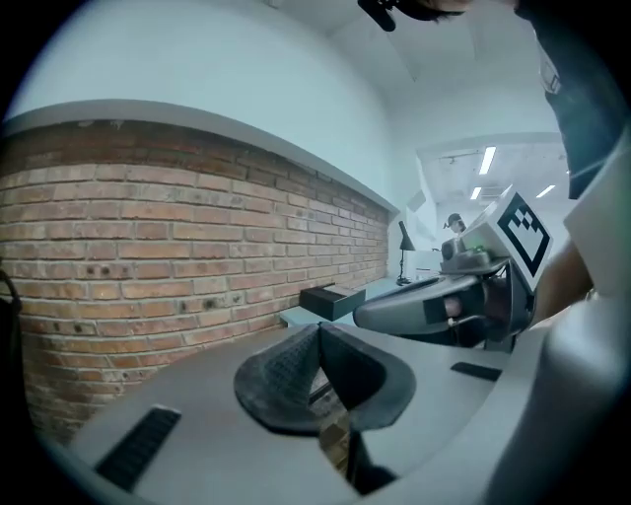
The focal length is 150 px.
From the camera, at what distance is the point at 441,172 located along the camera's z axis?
291.4 cm

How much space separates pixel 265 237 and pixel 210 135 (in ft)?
1.463

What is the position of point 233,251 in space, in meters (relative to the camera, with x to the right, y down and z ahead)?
(-0.300, 0.001, 0.485)

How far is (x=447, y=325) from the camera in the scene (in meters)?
0.083

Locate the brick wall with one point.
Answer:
[148,265]

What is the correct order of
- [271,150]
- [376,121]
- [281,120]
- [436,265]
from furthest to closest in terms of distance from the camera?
[436,265] → [376,121] → [271,150] → [281,120]

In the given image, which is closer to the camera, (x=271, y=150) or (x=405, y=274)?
(x=271, y=150)

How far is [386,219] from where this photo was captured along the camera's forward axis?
1.440 meters

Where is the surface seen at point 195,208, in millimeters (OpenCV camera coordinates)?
(-395, -137, 392)

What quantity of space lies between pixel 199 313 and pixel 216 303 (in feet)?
0.219

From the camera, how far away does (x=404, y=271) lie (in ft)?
4.389

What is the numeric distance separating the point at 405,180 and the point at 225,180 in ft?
5.075

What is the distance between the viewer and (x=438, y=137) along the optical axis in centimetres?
107.9

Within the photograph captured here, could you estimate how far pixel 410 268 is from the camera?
4.651 feet

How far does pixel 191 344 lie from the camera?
0.366m

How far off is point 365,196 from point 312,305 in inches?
36.51

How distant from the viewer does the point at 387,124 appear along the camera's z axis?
1321mm

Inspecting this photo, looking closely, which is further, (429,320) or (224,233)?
(224,233)
